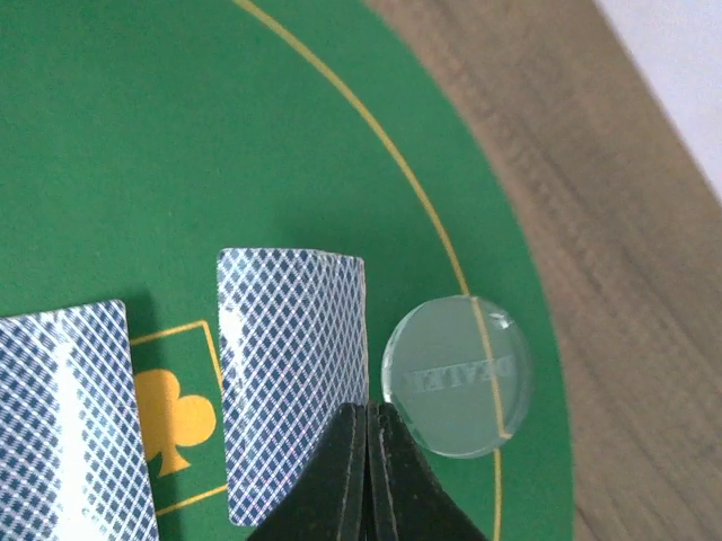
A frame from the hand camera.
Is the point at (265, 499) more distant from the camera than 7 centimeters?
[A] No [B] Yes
[B] Yes
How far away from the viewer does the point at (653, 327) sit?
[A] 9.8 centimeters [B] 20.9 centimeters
[B] 20.9 centimeters
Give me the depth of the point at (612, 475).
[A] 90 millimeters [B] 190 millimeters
[B] 190 millimeters
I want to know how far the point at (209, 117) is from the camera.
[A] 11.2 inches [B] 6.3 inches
[B] 6.3 inches
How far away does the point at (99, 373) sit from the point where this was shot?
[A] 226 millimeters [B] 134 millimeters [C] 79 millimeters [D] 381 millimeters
[B] 134 millimeters
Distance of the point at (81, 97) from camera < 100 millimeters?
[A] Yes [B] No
[B] No
